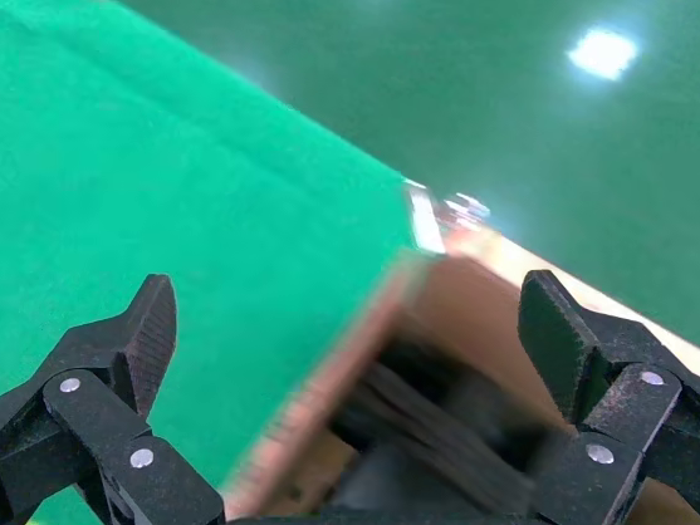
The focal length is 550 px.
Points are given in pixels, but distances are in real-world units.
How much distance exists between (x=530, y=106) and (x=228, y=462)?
484 millimetres

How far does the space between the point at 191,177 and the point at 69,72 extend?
0.642 feet

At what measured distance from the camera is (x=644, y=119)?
0.622 m

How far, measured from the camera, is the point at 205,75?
1.905ft

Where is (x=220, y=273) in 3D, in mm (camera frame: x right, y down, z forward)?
(-124, 10, 517)

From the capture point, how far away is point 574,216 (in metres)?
0.580

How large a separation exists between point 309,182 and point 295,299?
0.120 metres

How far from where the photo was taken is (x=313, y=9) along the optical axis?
2.094ft

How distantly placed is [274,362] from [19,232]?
0.288 m

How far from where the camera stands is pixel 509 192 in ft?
1.910

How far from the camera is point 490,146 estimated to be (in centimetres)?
59.7

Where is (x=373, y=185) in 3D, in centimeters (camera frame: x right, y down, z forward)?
(2.3, -7.7, 55.1)

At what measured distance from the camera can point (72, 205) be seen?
0.533 metres

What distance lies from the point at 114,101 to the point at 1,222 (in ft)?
0.561

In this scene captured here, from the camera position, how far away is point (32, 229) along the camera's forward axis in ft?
1.721

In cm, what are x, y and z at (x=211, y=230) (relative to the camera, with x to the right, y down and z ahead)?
(-13.6, -3.1, 52.8)

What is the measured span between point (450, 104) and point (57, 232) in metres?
0.431

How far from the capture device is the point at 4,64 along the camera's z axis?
1.904 feet
